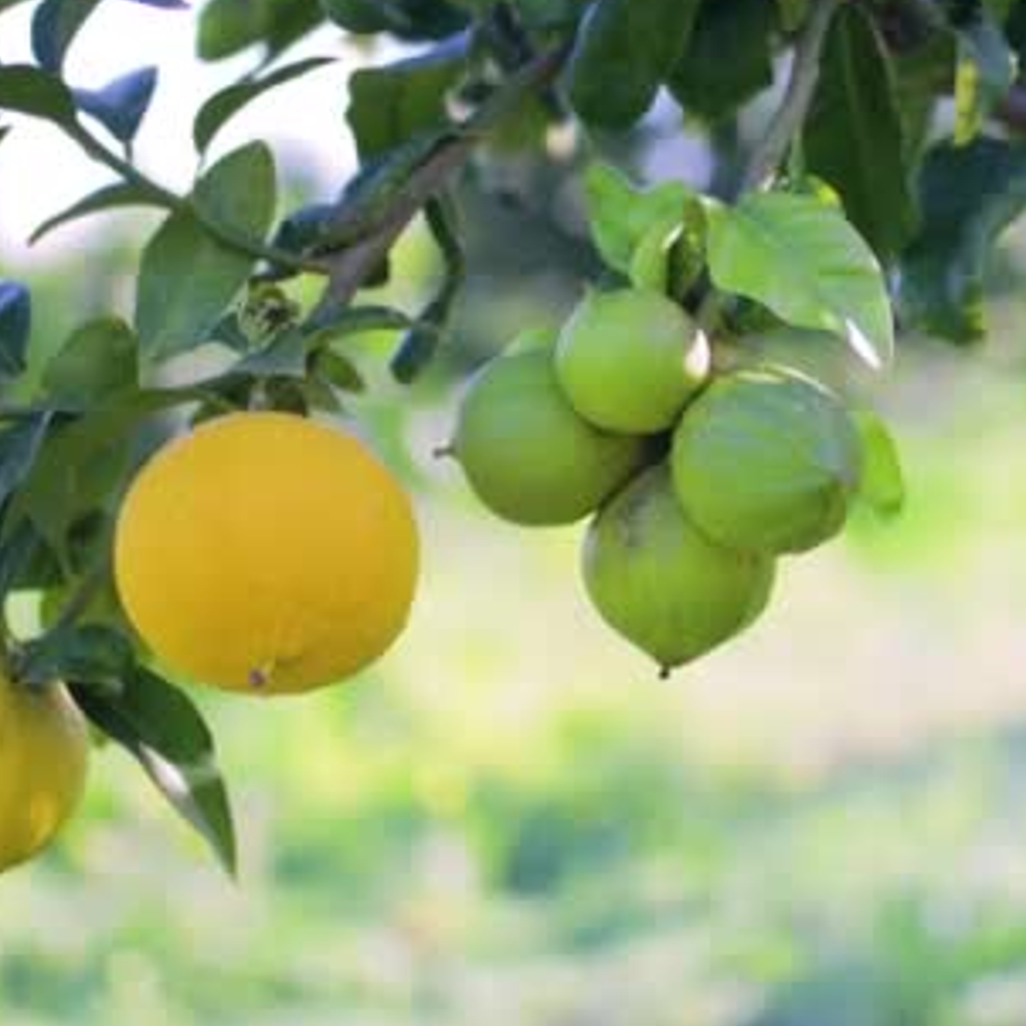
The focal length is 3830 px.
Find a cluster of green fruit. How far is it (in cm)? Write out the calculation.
Pixel: (660, 463)
Opposite edges: (480, 372), (817, 545)
Span in pixels = √((817 − 480)² + (545 − 372)²) = 379 px
Actual span ≈ 9.5 cm
Depth = focal length × actual span / span in pixels = 3830 × 9.5 / 379 = 96.0 cm
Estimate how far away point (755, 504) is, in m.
0.939
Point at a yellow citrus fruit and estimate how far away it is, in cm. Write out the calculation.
Pixel: (266, 555)
Opposite edges: (113, 545), (416, 565)
Span in pixels = √((416 − 113)² + (565 − 545)²) = 304 px
Actual span ≈ 7.7 cm
Depth = focal length × actual span / span in pixels = 3830 × 7.7 / 304 = 97.0 cm
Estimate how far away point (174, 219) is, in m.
1.038
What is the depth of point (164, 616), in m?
0.968
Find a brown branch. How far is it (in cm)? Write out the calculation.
Pixel: (433, 181)
Opposite edges: (317, 310), (562, 45)
Span in pixels = √((562 − 317)² + (310 − 45)²) = 361 px
Actual span ≈ 9.9 cm
Depth = focal length × actual span / span in pixels = 3830 × 9.9 / 361 = 105.0 cm
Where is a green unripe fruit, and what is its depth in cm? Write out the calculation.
Pixel: (667, 575)
Opposite edges: (599, 518), (735, 633)
Span in pixels = √((735 − 599)² + (633 − 518)²) = 178 px
Actual span ≈ 4.5 cm
Depth = focal length × actual span / span in pixels = 3830 × 4.5 / 178 = 96.8 cm
